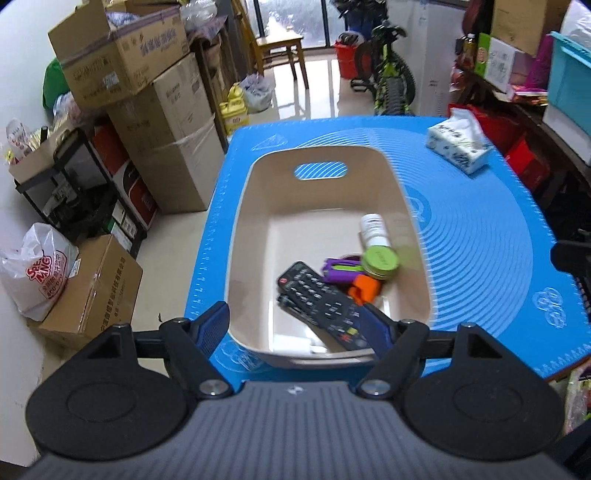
Measured point to point, the black remote near (318, 303) and the white bottle near (374, 229) are 13.9 centimeters apart.
The camera sees the blue mat near (480, 229) at a depth of 41.1 centimeters.
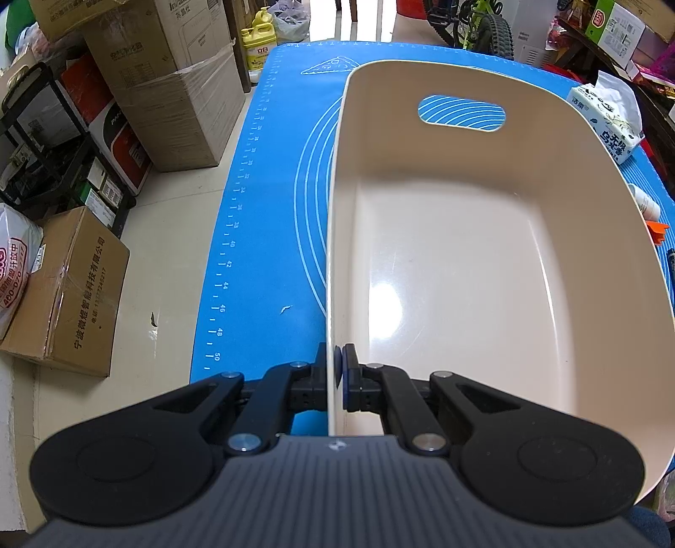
Measured point to point, pixel (335, 15) and the empty cream plastic bin near (443, 261) are 218.9 centimeters apart.
The camera sees the empty cream plastic bin near (443, 261) at a depth of 24.9 centimeters.
